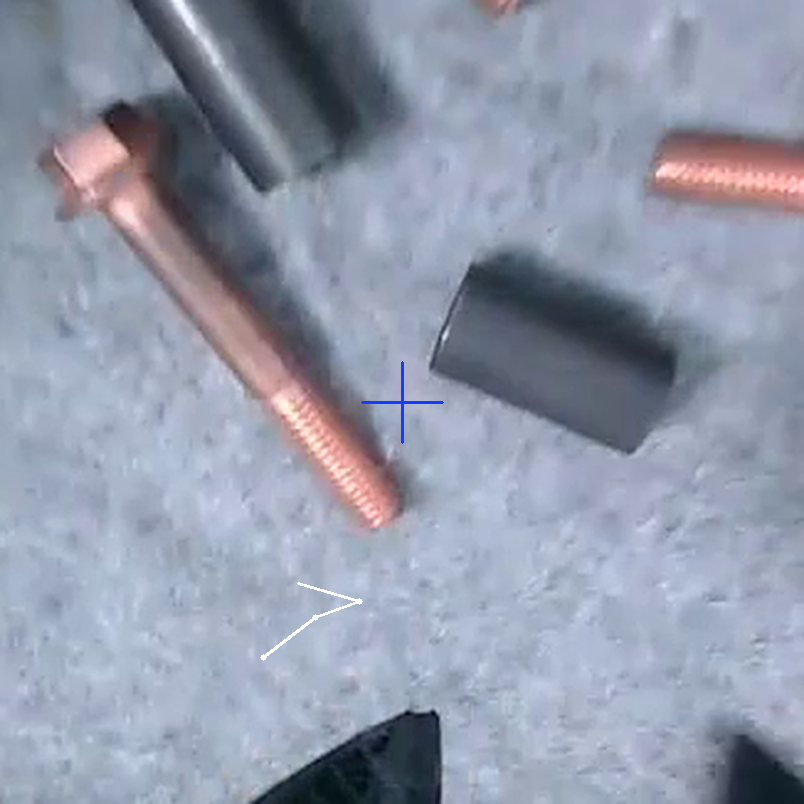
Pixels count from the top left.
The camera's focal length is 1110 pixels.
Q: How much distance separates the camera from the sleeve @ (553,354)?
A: 16.4 cm
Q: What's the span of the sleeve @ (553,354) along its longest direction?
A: 3.5 cm
